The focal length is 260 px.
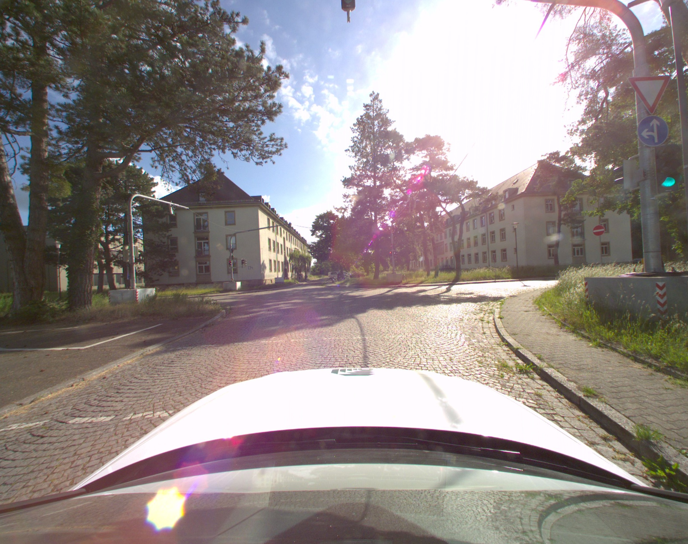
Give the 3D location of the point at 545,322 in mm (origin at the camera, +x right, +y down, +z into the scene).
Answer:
(4940, 1272, 6452)

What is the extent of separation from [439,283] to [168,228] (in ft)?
109

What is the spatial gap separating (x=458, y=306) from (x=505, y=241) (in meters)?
41.4

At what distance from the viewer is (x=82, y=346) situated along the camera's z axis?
6263 mm

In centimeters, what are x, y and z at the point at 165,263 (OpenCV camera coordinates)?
(-2275, -88, 3195)

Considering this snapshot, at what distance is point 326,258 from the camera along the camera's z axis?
47.8 m

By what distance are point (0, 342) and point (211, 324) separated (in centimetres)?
480

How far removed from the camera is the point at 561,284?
8893 millimetres

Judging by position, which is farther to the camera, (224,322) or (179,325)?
(224,322)

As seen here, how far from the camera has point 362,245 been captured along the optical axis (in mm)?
31058

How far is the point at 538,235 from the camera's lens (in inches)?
1541

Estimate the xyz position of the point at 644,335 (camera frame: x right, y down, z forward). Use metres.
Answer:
(4.48, 0.96, 3.89)

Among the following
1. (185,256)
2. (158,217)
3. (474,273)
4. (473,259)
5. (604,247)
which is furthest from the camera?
(473,259)

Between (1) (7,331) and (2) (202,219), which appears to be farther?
(2) (202,219)

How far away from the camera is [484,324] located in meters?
7.04

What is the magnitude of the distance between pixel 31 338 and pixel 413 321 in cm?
1061

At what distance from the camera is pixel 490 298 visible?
41.3ft

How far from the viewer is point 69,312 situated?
1035cm

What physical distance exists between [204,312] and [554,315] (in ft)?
37.3

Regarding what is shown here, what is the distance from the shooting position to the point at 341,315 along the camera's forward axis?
910 cm

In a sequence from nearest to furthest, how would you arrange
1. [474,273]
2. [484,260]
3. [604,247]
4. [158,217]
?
1. [474,273]
2. [158,217]
3. [604,247]
4. [484,260]

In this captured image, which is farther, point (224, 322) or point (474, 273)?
point (474, 273)

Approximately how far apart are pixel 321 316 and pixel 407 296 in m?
7.21
